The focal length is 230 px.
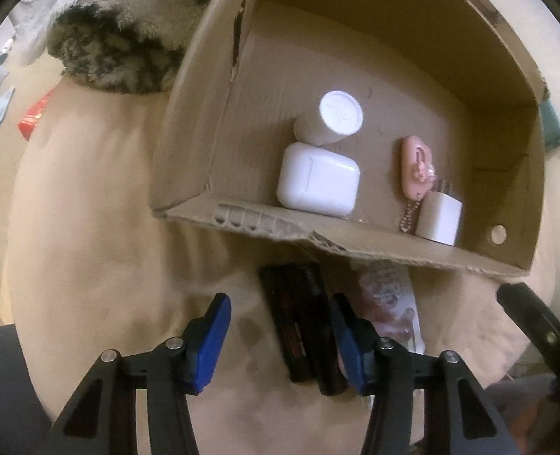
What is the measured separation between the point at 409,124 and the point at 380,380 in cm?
19.8

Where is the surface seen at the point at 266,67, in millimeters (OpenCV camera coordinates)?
(-10, -114, 139)

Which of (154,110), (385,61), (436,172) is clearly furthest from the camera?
(436,172)

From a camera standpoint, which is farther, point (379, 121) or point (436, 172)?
point (436, 172)

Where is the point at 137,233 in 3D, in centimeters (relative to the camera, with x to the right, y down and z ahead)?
(-8.5, 0.3, 12.2)

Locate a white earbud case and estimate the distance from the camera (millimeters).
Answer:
(317, 180), 140 millimeters

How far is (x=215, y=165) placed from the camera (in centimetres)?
14.1

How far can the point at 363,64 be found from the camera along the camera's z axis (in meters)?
0.153

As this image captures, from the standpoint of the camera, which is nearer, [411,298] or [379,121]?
[411,298]

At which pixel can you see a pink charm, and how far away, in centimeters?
(416, 165), 16.2 centimeters

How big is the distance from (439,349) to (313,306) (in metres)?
0.172

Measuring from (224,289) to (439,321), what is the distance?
204mm

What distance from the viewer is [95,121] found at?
12.2 cm

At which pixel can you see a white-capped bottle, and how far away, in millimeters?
(332, 116), 109 millimeters

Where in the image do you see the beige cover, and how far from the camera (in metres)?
(92, 205), 0.115 metres

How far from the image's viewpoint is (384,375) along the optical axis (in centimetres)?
6.0

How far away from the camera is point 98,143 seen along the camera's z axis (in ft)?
0.397

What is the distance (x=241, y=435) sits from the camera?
11.5 cm

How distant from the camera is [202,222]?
5.3 centimetres

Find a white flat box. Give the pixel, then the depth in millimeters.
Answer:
[391,304], 131 millimeters

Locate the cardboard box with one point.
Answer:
[192,129]

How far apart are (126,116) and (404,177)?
0.220 metres

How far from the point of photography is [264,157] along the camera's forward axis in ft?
0.486
